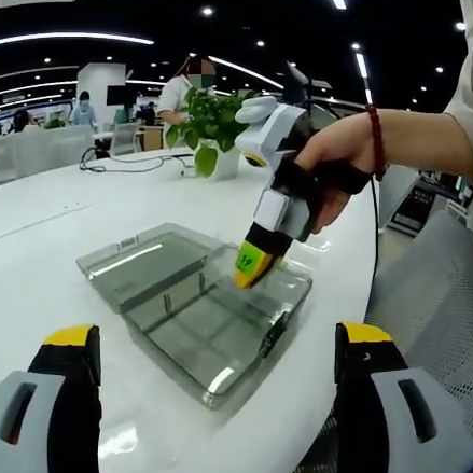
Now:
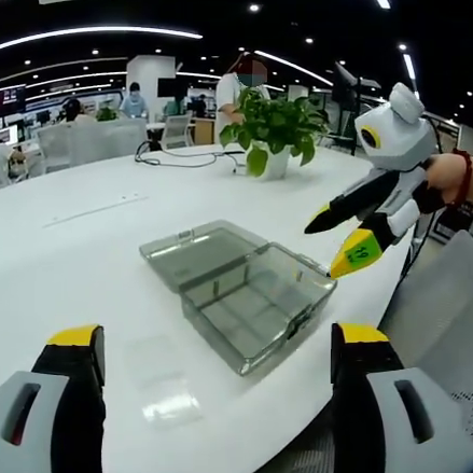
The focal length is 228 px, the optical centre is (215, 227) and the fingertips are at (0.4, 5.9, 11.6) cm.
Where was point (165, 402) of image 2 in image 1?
[129, 446]
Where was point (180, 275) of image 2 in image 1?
[123, 291]
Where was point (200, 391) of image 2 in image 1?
[165, 432]
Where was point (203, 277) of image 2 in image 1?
[150, 291]
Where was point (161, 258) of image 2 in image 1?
[102, 271]
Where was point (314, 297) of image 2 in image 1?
[287, 303]
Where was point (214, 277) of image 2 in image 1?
[164, 290]
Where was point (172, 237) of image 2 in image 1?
[114, 246]
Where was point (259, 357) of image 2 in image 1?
[227, 384]
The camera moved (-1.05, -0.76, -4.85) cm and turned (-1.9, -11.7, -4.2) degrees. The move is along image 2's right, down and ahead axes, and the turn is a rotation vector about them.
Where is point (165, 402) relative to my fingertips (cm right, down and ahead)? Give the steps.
Match in image 1: (129, 446)
Lens distortion: too large to triangulate
Estimated depth ≈ 16.1 cm
Right of the camera ≈ -4.6 cm
Down from the camera ≈ 16.2 cm
From the fingertips = (right, down, depth) − fingertips = (-4.6, 16.2, 16.1) − (0.4, 5.9, 11.6) = (-5.0, 10.3, 4.5) cm
Is that point where the fingertips would close? no
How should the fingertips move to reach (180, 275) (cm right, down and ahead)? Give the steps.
Match in image 1: (123, 291)
Lens distortion: too large to triangulate
Estimated depth ≈ 28.4 cm
Right of the camera ≈ -4.5 cm
Down from the camera ≈ 6.1 cm
From the fingertips = (right, down, depth) − fingertips = (-4.5, 6.1, 28.4) − (0.4, 5.9, 11.6) = (-4.9, 0.2, 16.8) cm
Is that point where the fingertips would close? no
